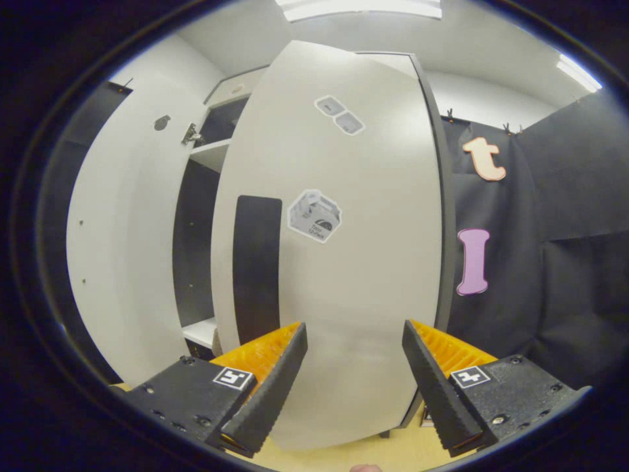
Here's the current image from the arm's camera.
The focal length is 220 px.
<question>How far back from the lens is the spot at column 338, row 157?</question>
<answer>24.6 cm</answer>
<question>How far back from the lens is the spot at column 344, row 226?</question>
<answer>23.8 cm</answer>
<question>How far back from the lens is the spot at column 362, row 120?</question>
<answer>24.7 cm</answer>
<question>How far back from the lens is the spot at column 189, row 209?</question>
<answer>42.1 cm</answer>
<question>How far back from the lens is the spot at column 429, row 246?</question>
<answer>22.3 cm</answer>
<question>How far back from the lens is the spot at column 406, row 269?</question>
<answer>22.4 cm</answer>
